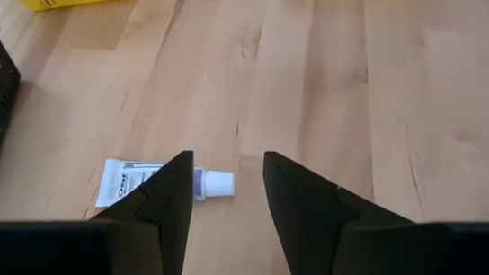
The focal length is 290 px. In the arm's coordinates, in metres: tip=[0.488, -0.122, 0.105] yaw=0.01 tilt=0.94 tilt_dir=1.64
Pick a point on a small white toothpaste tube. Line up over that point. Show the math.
Small white toothpaste tube: pixel (126, 172)
Where the gripper would land: (232, 229)
Gap right in the image ≈ -0.075 m
Gap up in the image ≈ 0.038 m
Image right, in the arm's axes = (cos(yaw), sin(yaw)) = (cos(0.01), sin(0.01)) = (1.000, 0.010)
Image up, in the arm's axes = (-sin(yaw), cos(yaw)) = (-0.010, 1.000)
Move = gap right · image right + gap up · image up = -0.075 · (1.000, 0.010) + 0.038 · (-0.010, 1.000) = (-0.075, 0.037) m
Target = tip + move = (0.488, -0.122) + (-0.075, 0.037) = (0.413, -0.085) m
Distance to move = √((-0.075)² + 0.037²) = 0.084 m
Lined up already (within 0.02 m)? 0.084 ≥ 0.02, so no
